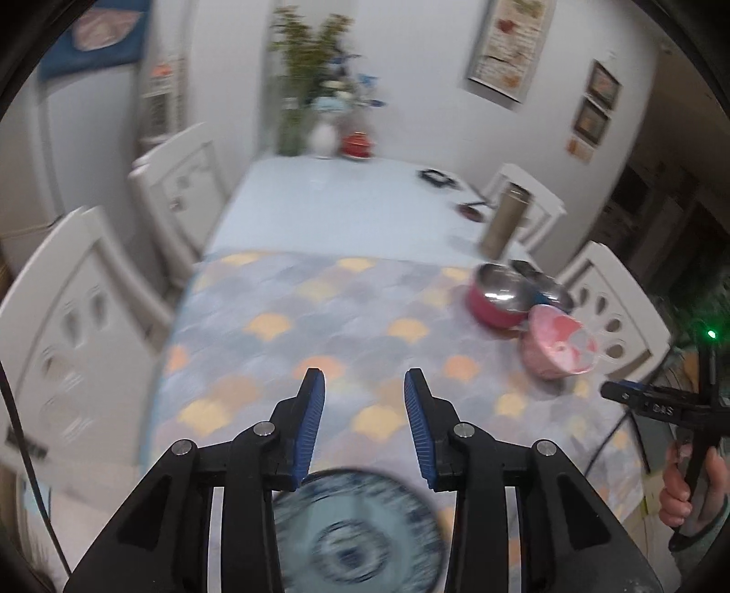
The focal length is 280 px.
the spot at pixel [187, 162] depth (from camera) (cm) = 49.5
the spot at pixel [442, 442] depth (cm) = 7.0
the spot at pixel [272, 426]/the spot at pixel [489, 177] farther from lens = spot at pixel [489, 177]
